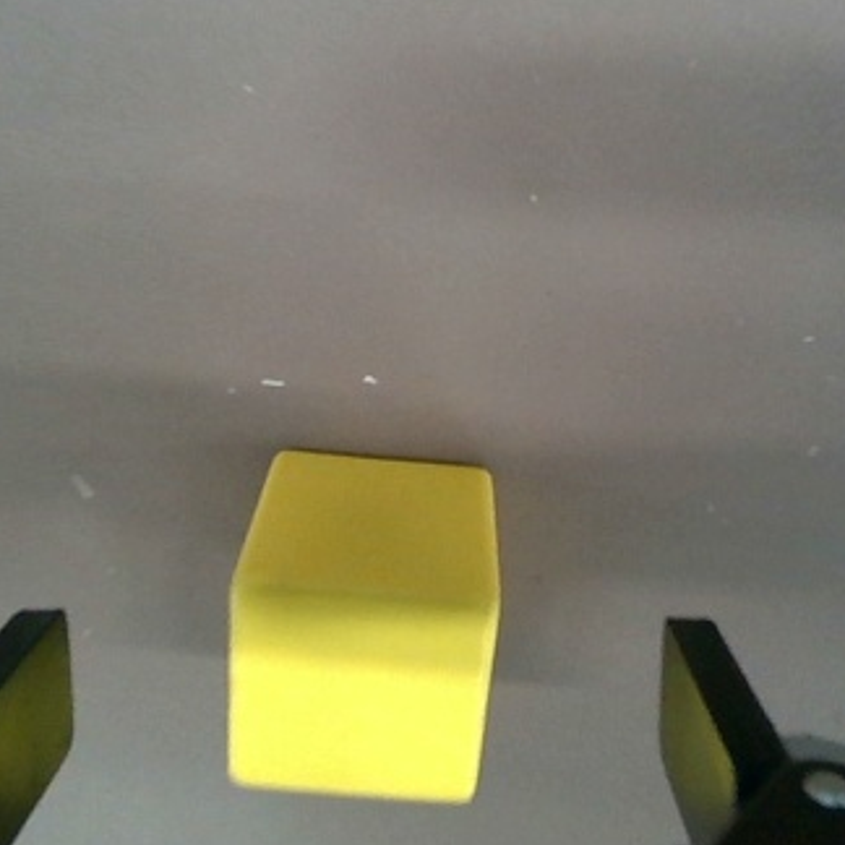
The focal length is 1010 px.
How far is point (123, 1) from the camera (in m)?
0.197
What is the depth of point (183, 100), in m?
0.203
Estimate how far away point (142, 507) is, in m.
0.234
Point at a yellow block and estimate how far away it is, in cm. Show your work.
Pixel: (369, 564)
Endpoints: (349, 794), (377, 459)
Size in pixels = sqrt((377 - 349)^2 + (794 - 459)^2) = 336 px
Real size ≈ 6.6 cm
Distance from the camera = focal length * real size / size in pixels = 1010 * 6.6 / 336 = 19.8 cm
